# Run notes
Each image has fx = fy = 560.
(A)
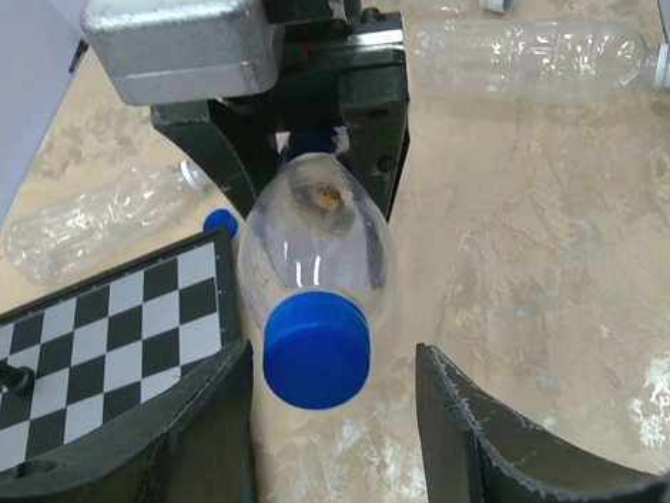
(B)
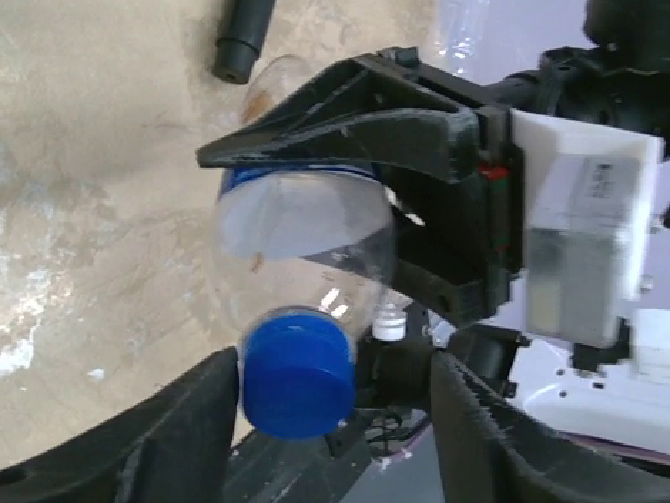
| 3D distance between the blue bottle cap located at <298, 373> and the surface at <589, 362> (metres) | 0.082 |
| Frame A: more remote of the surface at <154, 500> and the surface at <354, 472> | surface at <354, 472> |
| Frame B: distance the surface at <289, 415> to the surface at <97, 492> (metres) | 0.073 |
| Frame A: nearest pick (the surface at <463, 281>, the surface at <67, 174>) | surface at <463, 281> |
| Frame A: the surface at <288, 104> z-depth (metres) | 0.208 |
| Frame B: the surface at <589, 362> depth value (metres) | 0.151 |
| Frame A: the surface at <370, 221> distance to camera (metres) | 0.191 |
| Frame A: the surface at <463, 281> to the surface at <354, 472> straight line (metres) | 0.154 |
